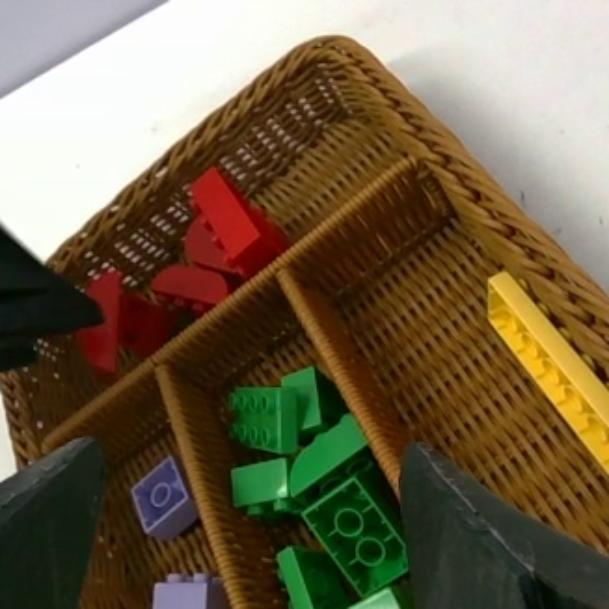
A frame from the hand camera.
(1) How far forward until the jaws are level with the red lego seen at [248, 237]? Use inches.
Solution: 8.1 inches
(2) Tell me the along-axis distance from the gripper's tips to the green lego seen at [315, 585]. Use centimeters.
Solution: 5.2 centimeters
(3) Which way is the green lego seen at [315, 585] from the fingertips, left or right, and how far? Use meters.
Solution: right: 0.024 meters
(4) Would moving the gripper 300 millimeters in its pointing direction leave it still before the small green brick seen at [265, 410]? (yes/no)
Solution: no
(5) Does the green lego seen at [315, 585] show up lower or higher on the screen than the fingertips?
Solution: lower
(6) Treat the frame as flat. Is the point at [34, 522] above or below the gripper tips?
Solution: below
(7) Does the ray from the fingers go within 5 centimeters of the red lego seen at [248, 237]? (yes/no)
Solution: no
